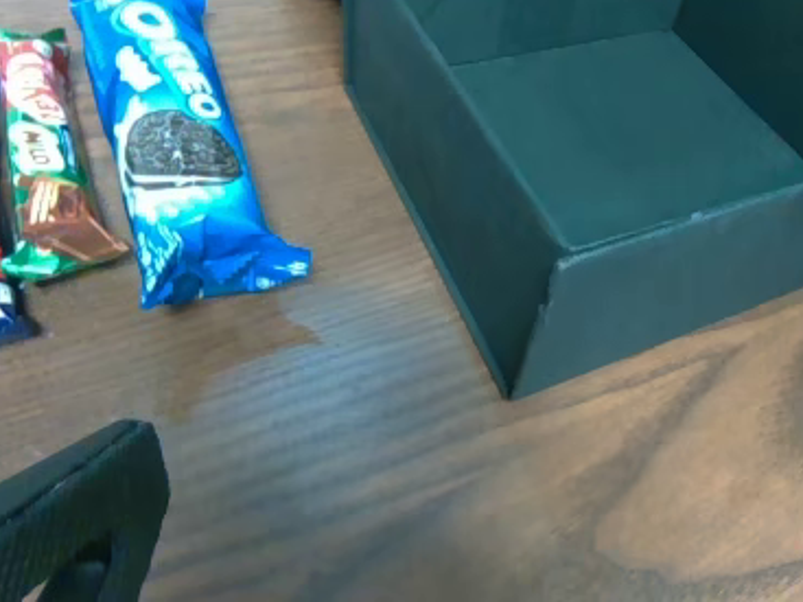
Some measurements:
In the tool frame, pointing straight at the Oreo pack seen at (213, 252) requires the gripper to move down.
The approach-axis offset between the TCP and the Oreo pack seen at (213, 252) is 135 millimeters.
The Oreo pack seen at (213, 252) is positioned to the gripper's left.
